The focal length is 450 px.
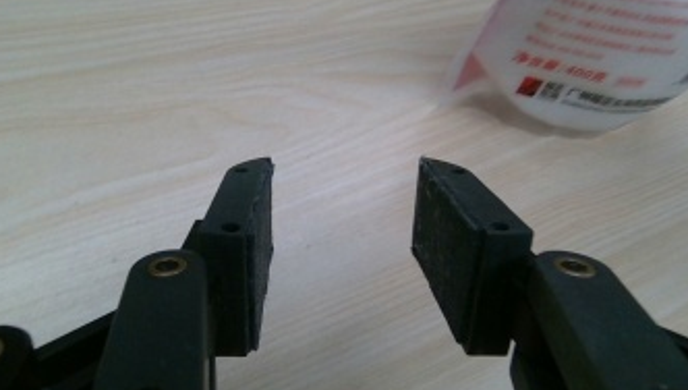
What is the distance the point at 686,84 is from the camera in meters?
0.193

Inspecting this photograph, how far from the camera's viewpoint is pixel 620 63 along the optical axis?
0.580ft

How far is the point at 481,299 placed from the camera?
0.083 m

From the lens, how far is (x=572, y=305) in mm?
66

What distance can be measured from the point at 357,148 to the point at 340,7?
9.3cm

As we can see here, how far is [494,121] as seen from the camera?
0.215m

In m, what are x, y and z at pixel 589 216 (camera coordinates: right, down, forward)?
(0.103, 0.009, 0.196)

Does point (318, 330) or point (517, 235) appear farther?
point (318, 330)

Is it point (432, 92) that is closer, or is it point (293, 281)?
point (293, 281)

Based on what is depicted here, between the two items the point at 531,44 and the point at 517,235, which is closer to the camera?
the point at 517,235

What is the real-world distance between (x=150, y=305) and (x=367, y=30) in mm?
200

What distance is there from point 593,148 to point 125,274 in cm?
20.9

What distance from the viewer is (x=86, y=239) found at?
14.4 centimetres

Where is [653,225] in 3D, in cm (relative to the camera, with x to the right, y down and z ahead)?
(13.3, 1.3, 20.1)

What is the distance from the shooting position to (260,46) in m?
0.209

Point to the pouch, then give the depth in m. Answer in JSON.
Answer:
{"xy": [612, 42], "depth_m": 0.169}

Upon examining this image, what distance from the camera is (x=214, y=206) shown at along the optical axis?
0.087 m

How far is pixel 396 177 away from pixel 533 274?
111mm
